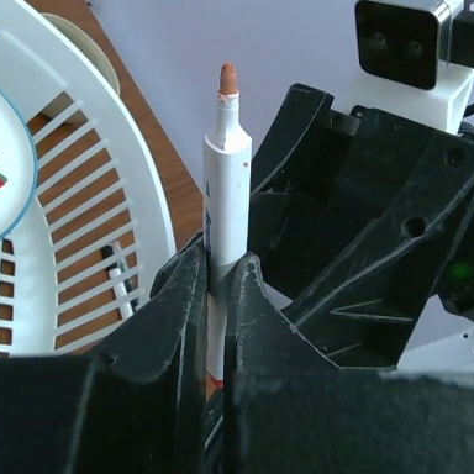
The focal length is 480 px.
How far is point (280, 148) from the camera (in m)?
0.22
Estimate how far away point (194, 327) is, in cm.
8.8
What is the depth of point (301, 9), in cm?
79.4
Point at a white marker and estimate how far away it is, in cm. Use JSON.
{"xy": [228, 143], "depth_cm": 12.1}
